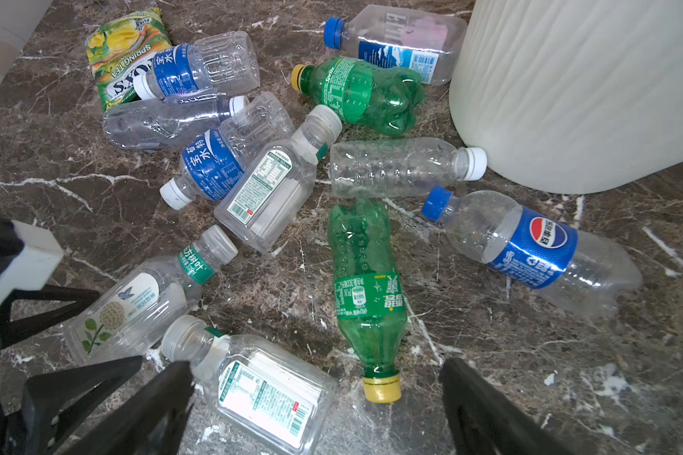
Rotating the image by a full turn, which half holds the white cap at (176, 200), right or left?
a. left
b. right
a.
If a scanner bar swept this photo starting at its right side, which would it pass over later, the white cap at (176, 200) or the green bottle at (369, 301)?
a. the green bottle
b. the white cap
b.
Coming at the blue cap at (438, 198) from the side nearest the gripper: is that from the left or right in the image?
a. left
b. right
a.
If a horizontal line swept down the image from its top edge, which would it touch first, the green bottle at (369, 301) or the white cap at (176, 200)?
a. the green bottle
b. the white cap
b.
Treated as a south-up map, would the white cap at (176, 200) lie to the north of the green bottle at (369, 301)?
a. yes
b. no
b.
